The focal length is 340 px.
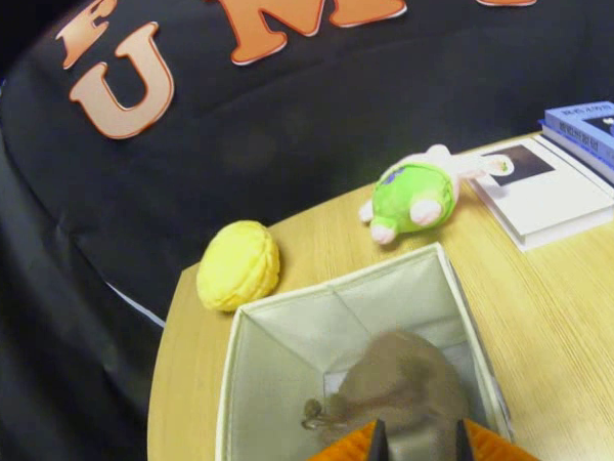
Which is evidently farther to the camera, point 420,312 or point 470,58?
point 470,58

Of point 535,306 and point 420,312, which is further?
point 535,306

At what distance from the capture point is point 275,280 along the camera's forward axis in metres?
0.549

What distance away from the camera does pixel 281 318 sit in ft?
0.942

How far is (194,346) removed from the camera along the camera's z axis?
0.573m

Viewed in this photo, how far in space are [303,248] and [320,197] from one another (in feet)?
0.743

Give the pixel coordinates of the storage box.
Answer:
(269, 358)

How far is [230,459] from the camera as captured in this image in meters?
0.186

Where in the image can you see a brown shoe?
[408, 399]

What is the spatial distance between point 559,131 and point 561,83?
26.5 centimetres

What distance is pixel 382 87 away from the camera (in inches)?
24.88

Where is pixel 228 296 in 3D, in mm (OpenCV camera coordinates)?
(-129, 112, 519)

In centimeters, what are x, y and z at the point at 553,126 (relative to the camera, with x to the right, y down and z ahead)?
(41.5, -24.6, 46.7)

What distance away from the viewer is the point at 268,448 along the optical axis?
0.721 ft

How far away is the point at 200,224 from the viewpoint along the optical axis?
85.1 cm

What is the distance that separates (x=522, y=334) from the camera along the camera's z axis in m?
0.280

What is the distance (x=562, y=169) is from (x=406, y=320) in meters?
0.402

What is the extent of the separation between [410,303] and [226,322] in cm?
41.1

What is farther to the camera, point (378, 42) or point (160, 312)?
point (160, 312)
